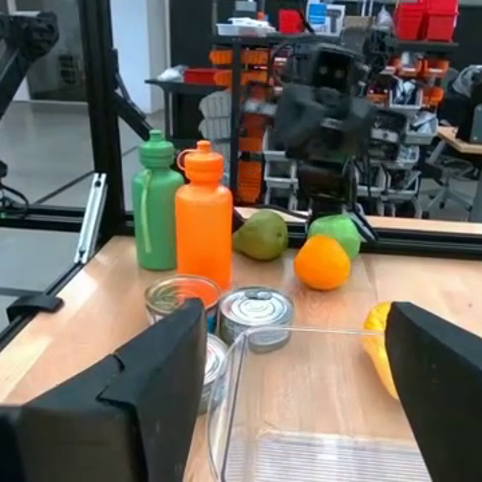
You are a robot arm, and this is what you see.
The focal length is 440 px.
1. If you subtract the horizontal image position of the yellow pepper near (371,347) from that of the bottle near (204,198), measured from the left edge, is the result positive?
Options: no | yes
no
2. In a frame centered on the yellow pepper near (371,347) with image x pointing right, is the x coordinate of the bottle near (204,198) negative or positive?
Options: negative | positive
negative
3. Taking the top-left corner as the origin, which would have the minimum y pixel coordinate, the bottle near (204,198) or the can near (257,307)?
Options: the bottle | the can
the bottle
